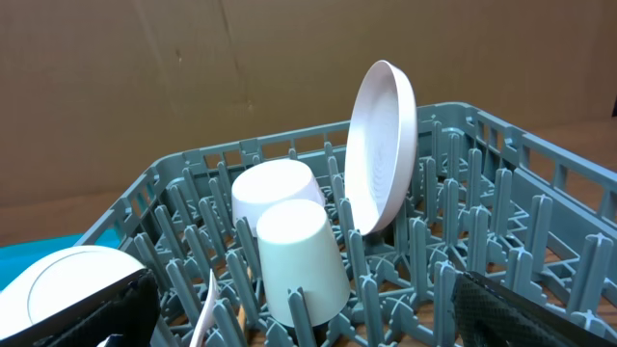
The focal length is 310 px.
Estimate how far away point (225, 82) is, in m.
0.575
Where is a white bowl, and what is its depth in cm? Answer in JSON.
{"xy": [382, 140], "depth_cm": 35.3}
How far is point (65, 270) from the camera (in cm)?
23.1
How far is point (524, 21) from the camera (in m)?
0.503
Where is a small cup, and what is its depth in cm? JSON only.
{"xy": [299, 249], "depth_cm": 22.8}
